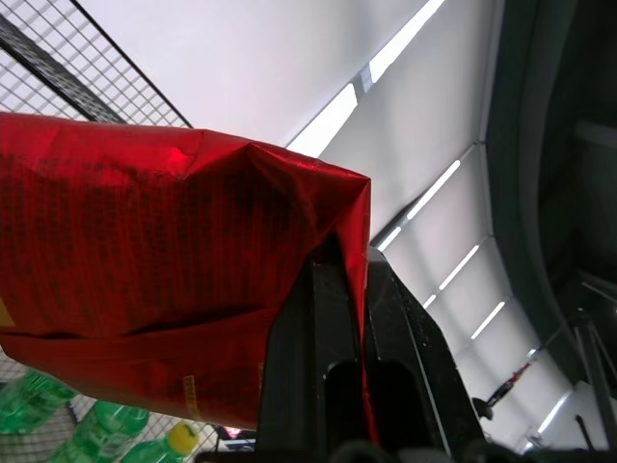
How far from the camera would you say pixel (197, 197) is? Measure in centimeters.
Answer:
That's 9.3 centimeters.
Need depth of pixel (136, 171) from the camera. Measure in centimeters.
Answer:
Approximately 9.4 centimeters.
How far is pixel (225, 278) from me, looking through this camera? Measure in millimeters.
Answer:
Somewhere near 105 millimeters.
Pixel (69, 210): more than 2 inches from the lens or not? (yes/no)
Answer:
Yes.
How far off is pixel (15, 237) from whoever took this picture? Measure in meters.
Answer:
Roughly 0.106 meters.
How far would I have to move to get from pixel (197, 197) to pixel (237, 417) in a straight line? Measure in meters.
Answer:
Somewhere around 0.065 meters.
